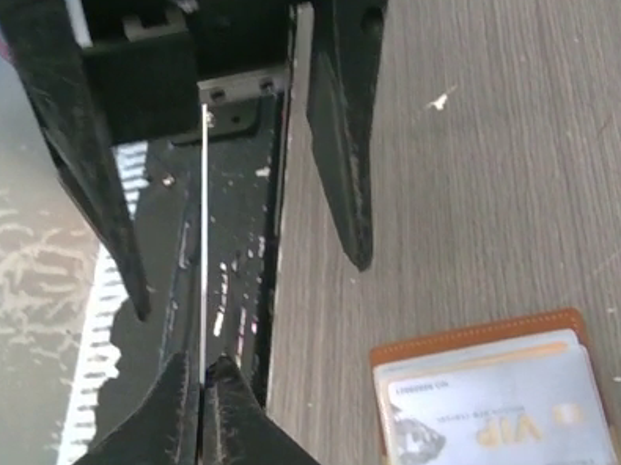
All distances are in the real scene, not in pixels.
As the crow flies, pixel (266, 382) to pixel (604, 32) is 11.1 in.
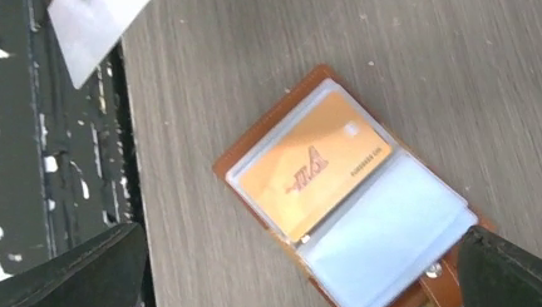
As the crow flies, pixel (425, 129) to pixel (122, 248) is 10.0 in.
